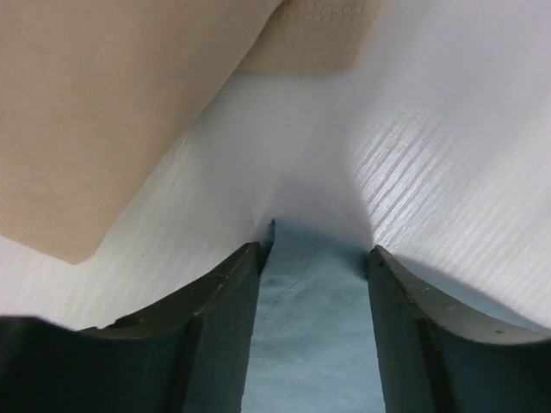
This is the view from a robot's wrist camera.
the tan shirt located at <69, 112> distance to camera (cm):
12
point <505, 207> depth estimate (cm):
14
farther item, point <407, 219> vs point <38, 21>:
point <407, 219>
distance camera to point <374, 210> (cm):
15
distance camera to point <217, 27> (cm):
10
viewer distance to point <201, 66> (cm):
11
point <510, 219> camera range (cm):
15
